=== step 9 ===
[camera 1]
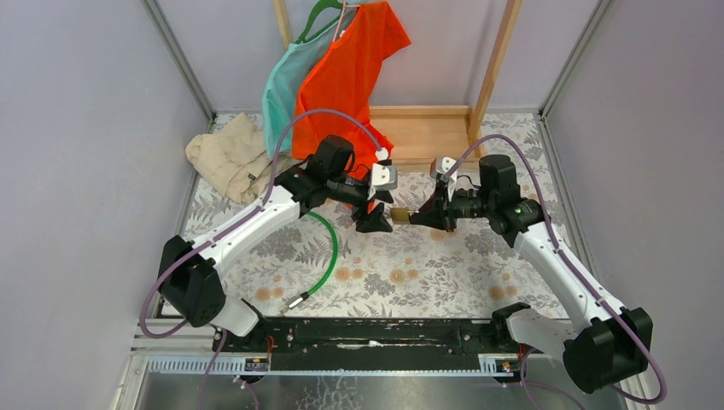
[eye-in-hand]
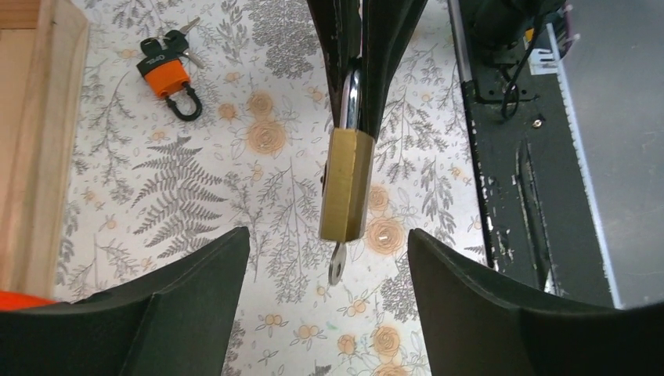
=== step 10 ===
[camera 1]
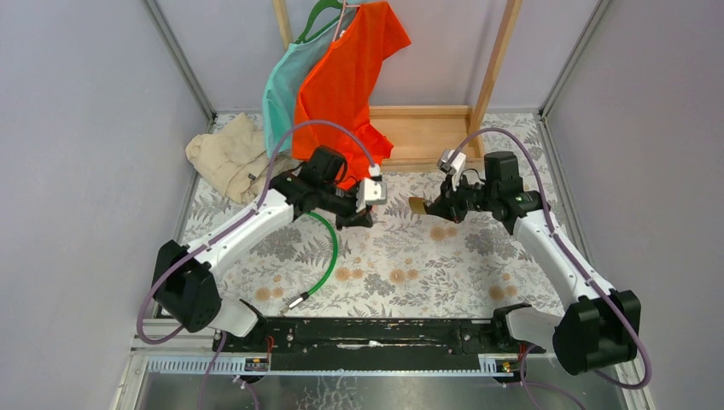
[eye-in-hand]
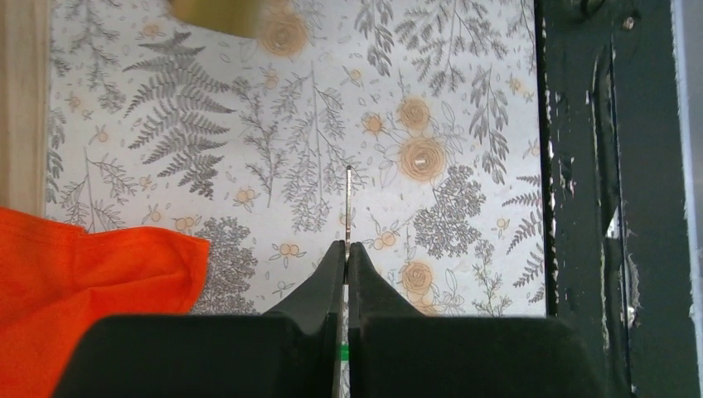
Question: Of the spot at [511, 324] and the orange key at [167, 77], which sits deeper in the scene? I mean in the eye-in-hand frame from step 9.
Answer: That would be the orange key at [167, 77].

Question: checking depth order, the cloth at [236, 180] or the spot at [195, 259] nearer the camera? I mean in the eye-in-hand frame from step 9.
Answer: That would be the spot at [195, 259].

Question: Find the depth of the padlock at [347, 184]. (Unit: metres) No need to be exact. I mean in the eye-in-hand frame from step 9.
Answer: I'd say 0.12 m.

